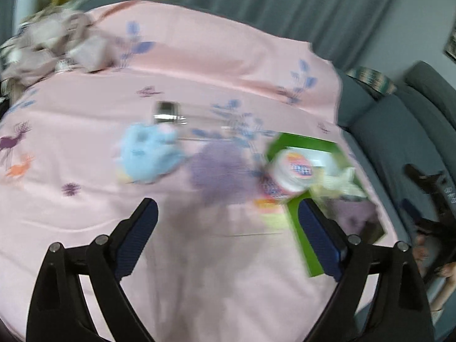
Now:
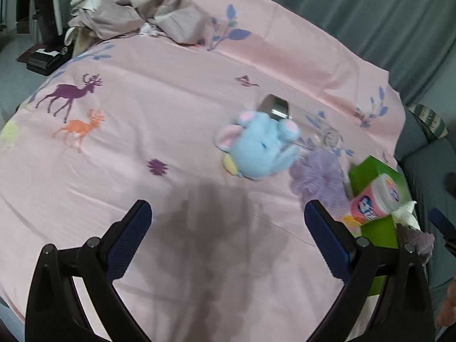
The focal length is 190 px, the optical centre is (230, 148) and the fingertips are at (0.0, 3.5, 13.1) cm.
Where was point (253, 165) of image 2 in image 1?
[135, 172]
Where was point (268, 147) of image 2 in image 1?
[146, 153]
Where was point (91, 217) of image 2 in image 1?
[36, 237]
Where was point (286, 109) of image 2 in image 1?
[172, 111]
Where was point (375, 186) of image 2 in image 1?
[276, 165]
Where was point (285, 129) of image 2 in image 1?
[157, 133]
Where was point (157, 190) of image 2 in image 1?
[73, 207]
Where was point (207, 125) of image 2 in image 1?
[108, 144]
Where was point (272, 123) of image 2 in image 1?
[148, 130]
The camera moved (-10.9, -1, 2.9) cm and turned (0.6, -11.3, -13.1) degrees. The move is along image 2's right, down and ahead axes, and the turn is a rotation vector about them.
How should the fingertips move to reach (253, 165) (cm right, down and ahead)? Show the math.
Same point in image 1: (135, 172)
Lens distortion: too large to triangulate
Depth ~ 22.0 cm
Right of the camera = (x - centre x) * depth / focal length = (253 - 230) * 22.0 / 190 = 2.7 cm
Down from the camera = (y - centre y) * depth / focal length = (165 - 148) * 22.0 / 190 = 2.0 cm
From the fingertips = (right, down, depth) - fingertips = (2.7, 2.0, 22.0) - (0.0, 3.5, 13.1) = (2.7, -1.5, 8.9) cm
Between the fingers? no
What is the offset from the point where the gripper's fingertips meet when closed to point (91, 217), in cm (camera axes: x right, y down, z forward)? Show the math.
Same point in image 1: (36, 237)
Lens distortion: too large to triangulate
Depth ~ 14.5 cm
Right of the camera ~ -14.0 cm
Down from the camera ~ 6.9 cm
From the fingertips = (right, down, depth) - fingertips = (-14.0, 6.9, 14.5) - (0.0, 3.5, 13.1) = (-14.0, 3.4, 1.4) cm
Between the fingers? no
